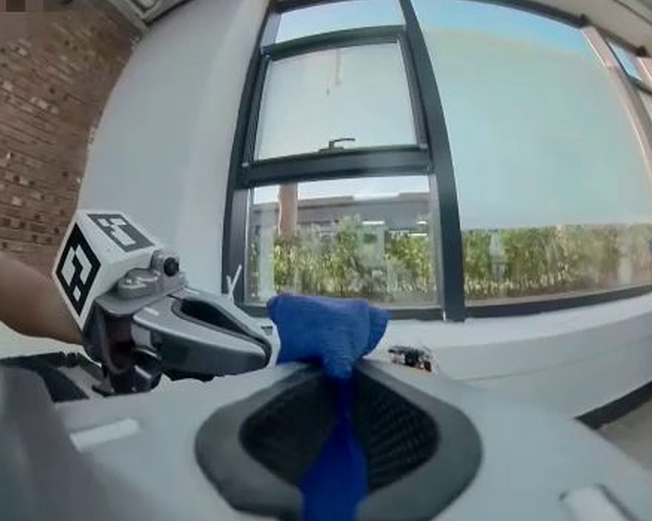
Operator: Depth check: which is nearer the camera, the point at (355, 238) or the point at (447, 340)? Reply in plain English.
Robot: The point at (447, 340) is nearer.
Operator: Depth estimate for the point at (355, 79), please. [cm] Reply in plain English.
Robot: The depth is 94.2cm.
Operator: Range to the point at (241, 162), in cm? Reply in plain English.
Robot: 98.8cm, roughly.
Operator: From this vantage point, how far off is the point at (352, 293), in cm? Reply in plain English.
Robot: The camera is 93.2cm from the point at (352, 293).
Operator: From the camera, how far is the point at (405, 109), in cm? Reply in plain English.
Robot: Around 87.1cm.
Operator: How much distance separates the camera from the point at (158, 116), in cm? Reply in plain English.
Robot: I'd say 78.0cm.
